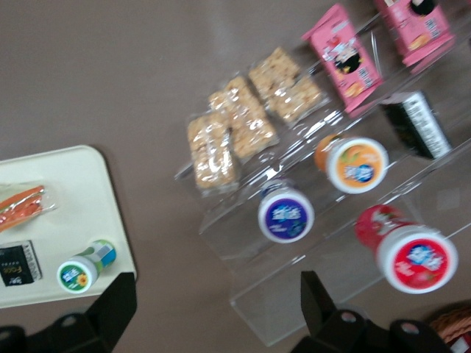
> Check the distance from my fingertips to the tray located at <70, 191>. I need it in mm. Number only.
431
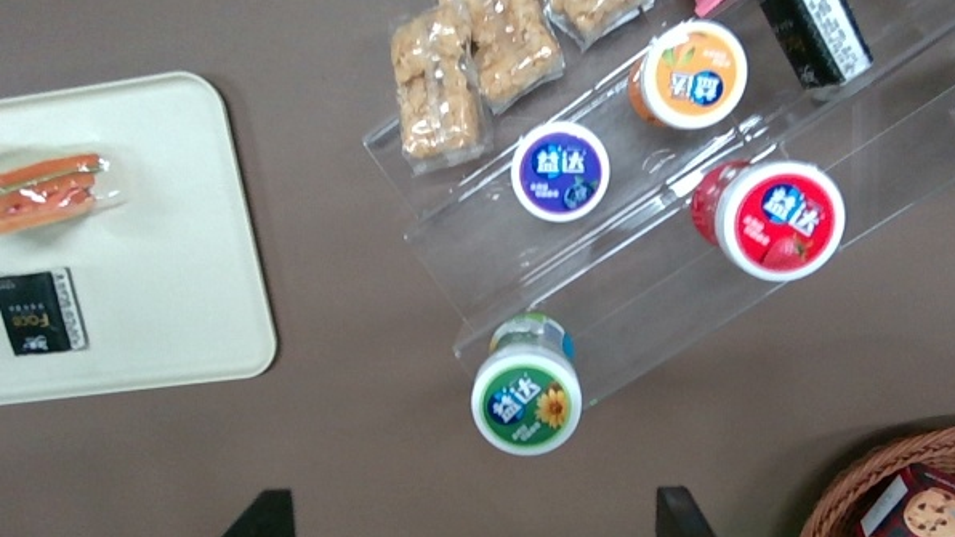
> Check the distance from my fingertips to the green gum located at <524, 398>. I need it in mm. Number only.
149
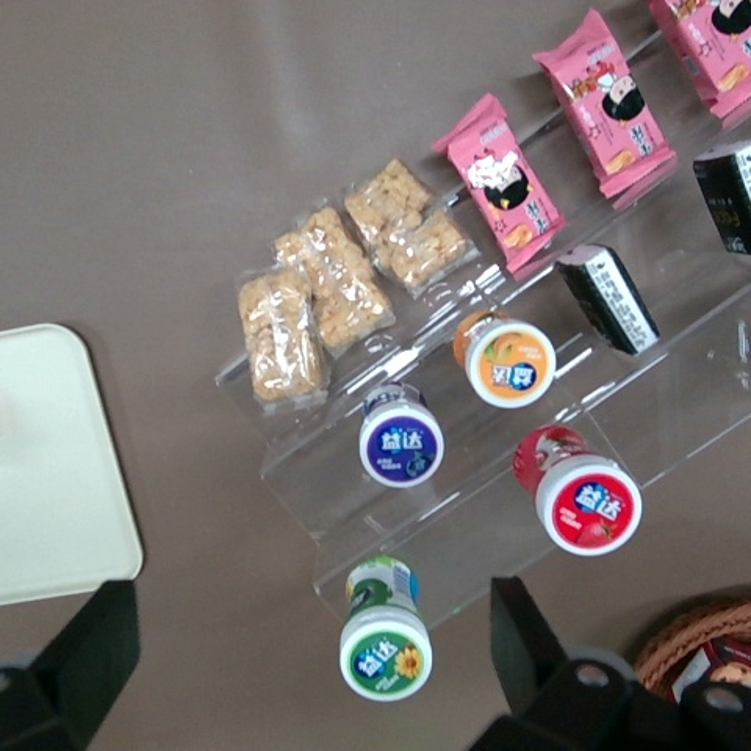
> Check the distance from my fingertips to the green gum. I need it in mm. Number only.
222
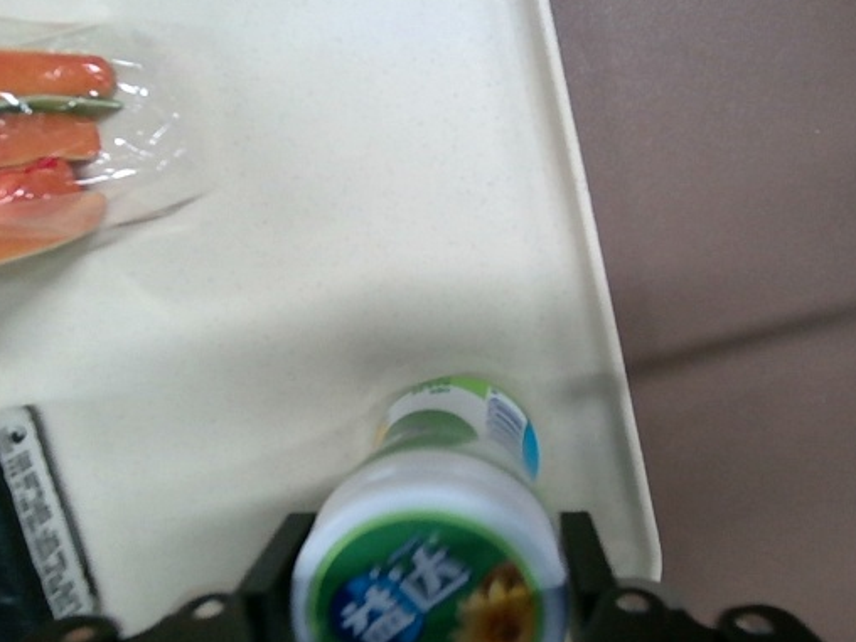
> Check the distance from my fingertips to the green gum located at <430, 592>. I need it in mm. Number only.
33
